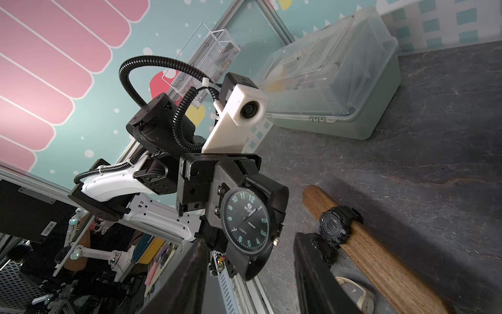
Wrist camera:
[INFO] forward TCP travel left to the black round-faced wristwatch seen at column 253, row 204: 54 mm
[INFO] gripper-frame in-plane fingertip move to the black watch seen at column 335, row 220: 152 mm right, 147 mm down
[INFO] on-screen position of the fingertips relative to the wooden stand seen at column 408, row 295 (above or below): above
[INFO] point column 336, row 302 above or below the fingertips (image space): below
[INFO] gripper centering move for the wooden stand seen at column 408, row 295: 198 mm right, 155 mm down
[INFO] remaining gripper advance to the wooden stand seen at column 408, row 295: 59 mm
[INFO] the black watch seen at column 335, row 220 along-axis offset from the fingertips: 162 mm
